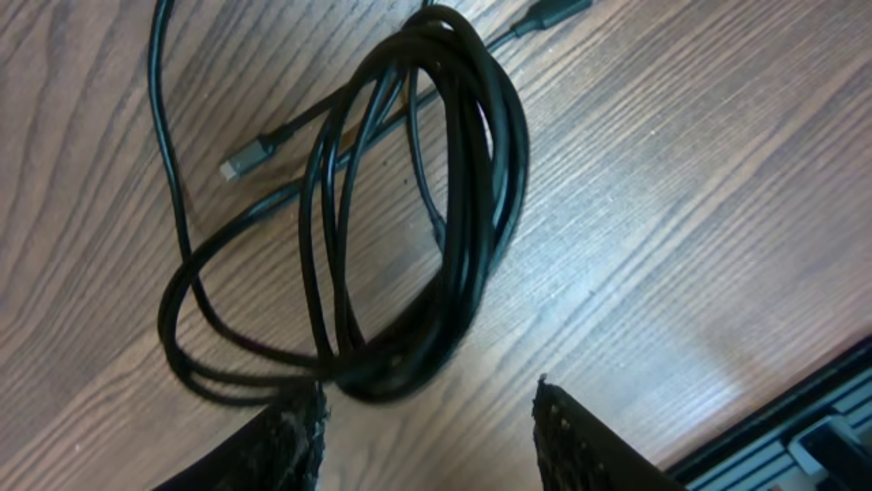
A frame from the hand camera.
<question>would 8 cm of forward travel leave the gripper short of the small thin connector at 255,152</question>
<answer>yes</answer>
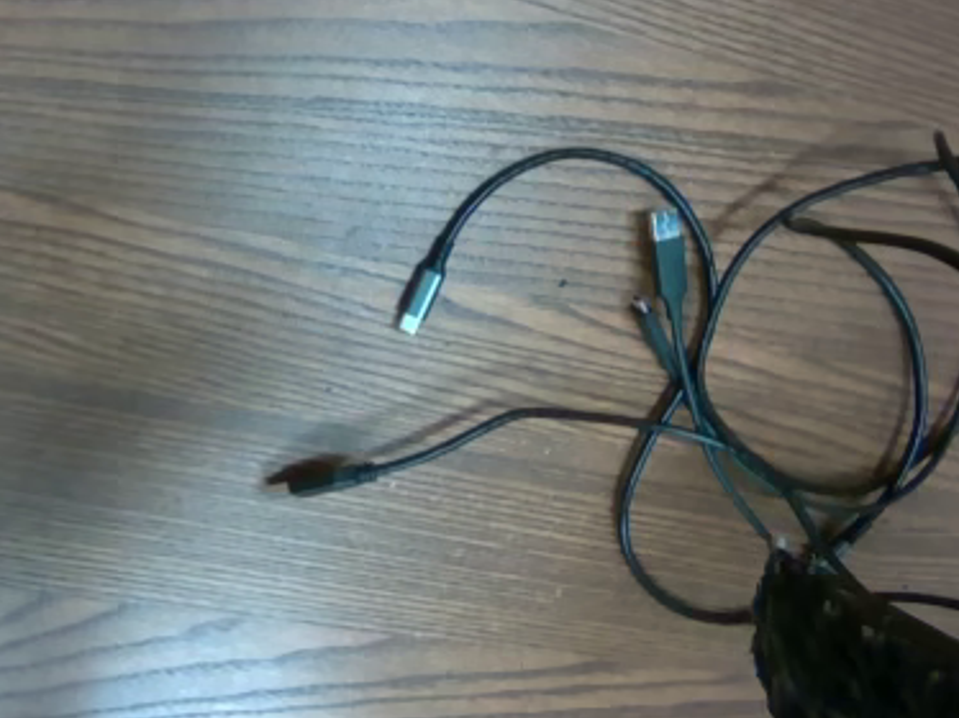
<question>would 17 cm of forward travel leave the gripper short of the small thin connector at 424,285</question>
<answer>yes</answer>
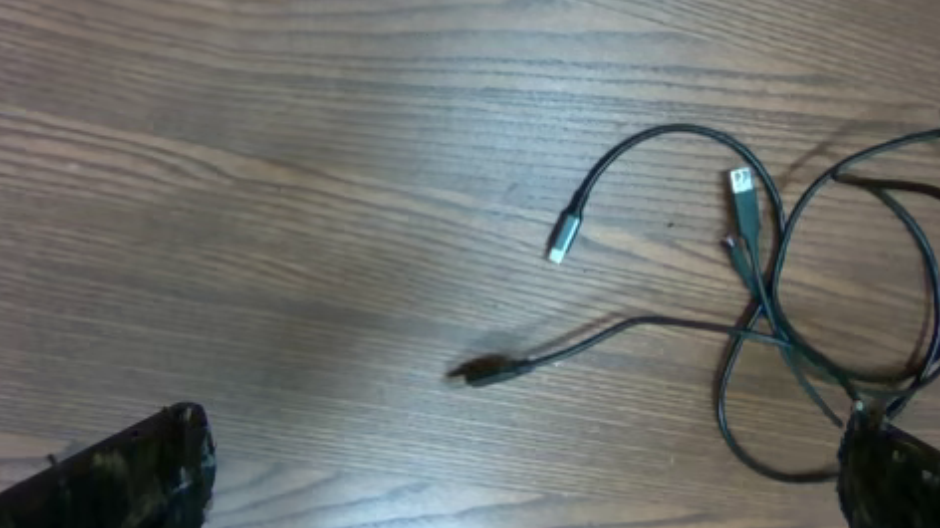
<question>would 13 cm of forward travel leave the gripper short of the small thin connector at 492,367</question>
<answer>yes</answer>
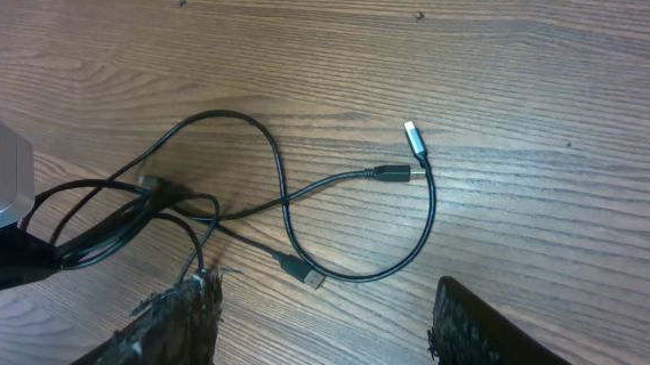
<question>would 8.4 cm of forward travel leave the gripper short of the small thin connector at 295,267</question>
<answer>yes</answer>
